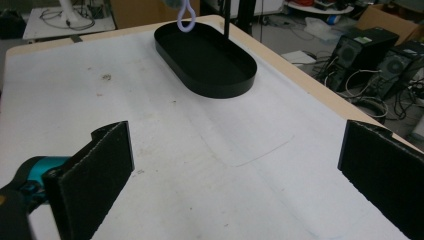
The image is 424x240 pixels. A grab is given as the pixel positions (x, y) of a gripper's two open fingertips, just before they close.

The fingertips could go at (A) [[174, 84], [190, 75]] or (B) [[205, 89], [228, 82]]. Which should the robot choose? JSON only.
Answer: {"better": "A", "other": "finger_hits_object"}

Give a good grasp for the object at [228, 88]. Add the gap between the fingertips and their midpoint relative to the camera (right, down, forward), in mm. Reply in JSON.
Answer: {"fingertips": [[175, 88], [191, 74]], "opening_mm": 55, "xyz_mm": [-55, -75, 423]}

